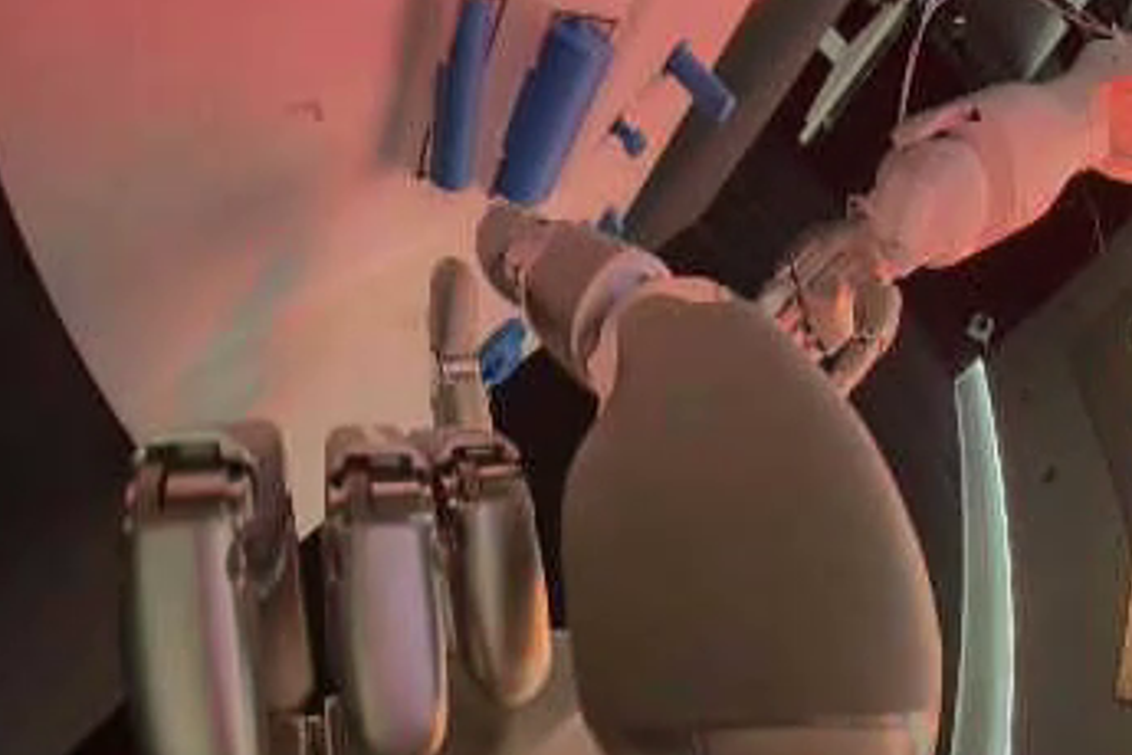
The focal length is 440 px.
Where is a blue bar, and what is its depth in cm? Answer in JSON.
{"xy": [575, 57], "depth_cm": 12.7}
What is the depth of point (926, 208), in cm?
26.3
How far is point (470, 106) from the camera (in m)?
0.124
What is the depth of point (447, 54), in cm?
11.3
